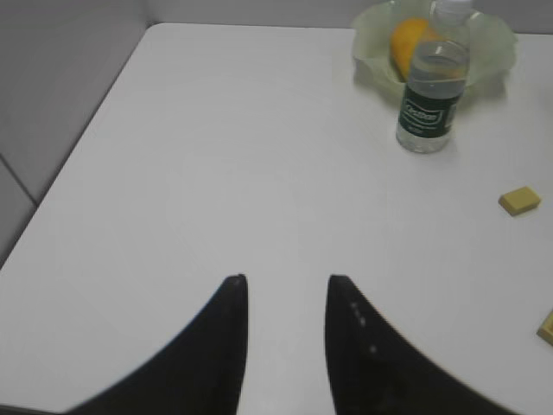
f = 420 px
### If the bottle located at (x=435, y=86) stays put and the yellow eraser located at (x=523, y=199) is nudged sideways toward it, is the yellow eraser nudged right or left?
[1] right [2] left
2

### If the gripper and the yellow eraser were listed in the camera's left-to-right order, would the yellow eraser come last?
[1] no [2] yes
2

